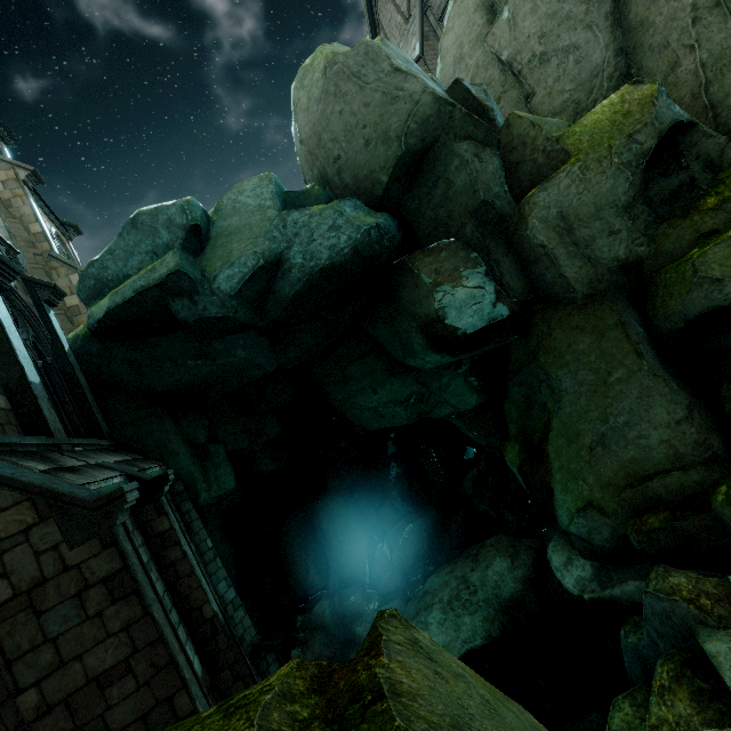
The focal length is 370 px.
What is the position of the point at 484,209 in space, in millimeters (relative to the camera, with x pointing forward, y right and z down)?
(9133, 2982, -3896)

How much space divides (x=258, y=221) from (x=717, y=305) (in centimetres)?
1039

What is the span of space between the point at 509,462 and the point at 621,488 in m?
3.16

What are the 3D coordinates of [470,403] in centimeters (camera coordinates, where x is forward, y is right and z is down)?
(1239, 354, 130)

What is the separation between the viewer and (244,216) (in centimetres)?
1012

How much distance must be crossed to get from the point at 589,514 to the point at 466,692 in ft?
22.9

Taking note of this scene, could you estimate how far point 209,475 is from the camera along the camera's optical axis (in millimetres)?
12266

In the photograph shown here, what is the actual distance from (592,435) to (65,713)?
9.89 m

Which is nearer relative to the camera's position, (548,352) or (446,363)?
(548,352)

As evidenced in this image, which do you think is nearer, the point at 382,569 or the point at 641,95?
the point at 641,95

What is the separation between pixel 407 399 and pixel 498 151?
8.36 meters

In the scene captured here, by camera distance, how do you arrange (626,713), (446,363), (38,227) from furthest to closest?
(38,227), (446,363), (626,713)

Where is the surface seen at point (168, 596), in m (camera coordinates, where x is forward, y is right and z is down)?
(7.19, -3.88, 4.55)

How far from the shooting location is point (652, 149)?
794 centimetres

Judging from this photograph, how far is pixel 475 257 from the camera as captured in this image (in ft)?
31.0

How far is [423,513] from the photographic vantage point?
22.3m

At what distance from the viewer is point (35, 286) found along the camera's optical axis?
407 inches

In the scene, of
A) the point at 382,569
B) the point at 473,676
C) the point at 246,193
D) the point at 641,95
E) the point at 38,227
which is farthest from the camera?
the point at 382,569

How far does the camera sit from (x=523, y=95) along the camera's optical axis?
1243 cm

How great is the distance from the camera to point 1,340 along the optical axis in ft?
23.8

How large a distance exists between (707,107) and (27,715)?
664 inches

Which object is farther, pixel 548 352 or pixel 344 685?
pixel 548 352

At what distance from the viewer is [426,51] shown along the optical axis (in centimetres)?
2433
